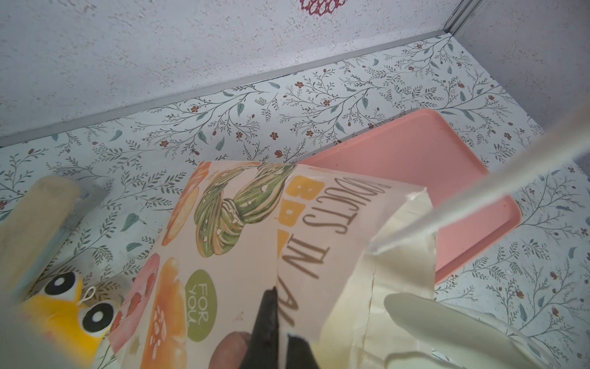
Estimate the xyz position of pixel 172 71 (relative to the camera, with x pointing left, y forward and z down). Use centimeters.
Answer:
(21.5, 42.4, -21.3)

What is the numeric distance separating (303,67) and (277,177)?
1.536ft

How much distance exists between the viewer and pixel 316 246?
0.280 ft

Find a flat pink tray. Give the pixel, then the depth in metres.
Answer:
[431,166], 0.418 metres

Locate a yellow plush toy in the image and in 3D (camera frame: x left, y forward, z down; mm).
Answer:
(64, 307), at (253, 245, 139)

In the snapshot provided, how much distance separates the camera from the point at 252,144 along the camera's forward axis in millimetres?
410

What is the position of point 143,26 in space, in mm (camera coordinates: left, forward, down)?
(224, 345, -244)

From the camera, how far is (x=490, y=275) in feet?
1.151

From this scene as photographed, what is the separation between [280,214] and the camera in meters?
0.106

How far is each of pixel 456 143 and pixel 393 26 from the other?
0.341m

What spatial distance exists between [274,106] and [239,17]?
0.163 metres

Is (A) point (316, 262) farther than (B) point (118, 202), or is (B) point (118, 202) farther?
(B) point (118, 202)

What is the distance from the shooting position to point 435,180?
1.334 feet

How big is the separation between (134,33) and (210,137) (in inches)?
7.74

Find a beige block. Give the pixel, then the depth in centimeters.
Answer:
[34,217], 29.1 centimeters

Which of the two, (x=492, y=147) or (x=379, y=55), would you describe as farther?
(x=379, y=55)

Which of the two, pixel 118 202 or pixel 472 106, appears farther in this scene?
pixel 472 106

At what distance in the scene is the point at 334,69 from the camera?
0.504m

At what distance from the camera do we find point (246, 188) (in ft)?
0.459

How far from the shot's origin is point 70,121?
16.07 inches
